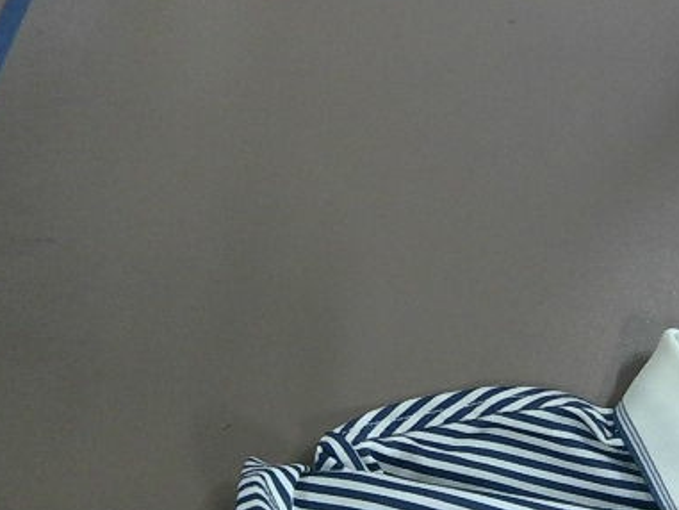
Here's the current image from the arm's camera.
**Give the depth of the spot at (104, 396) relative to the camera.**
Its depth is about 31.0 cm.

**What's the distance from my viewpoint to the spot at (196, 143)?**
Close to 35.3 cm.

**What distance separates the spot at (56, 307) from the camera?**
It's about 32.2 cm away.

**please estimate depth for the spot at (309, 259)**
The camera is 33.6 cm from the spot at (309, 259).

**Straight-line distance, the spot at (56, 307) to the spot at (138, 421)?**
Estimated: 5.5 cm.

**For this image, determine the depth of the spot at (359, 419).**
Around 30.9 cm.

